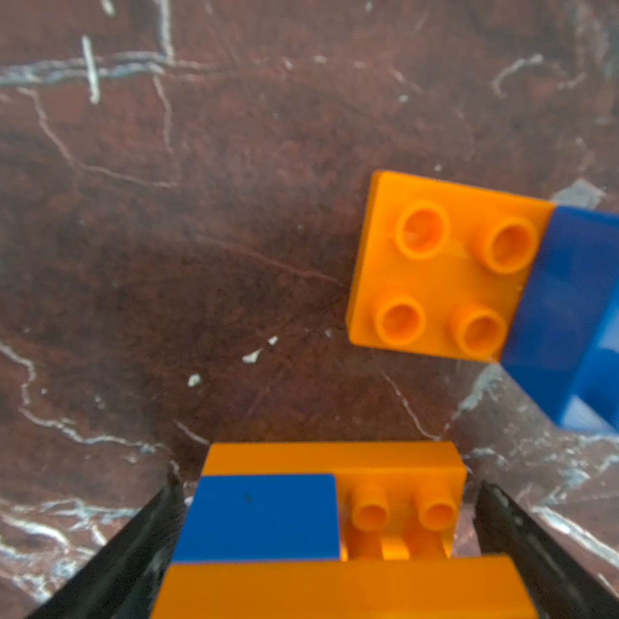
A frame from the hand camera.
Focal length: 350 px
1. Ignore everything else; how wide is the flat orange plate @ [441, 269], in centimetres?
roughly 3.3 cm
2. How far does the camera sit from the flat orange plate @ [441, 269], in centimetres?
roughly 6.5 cm
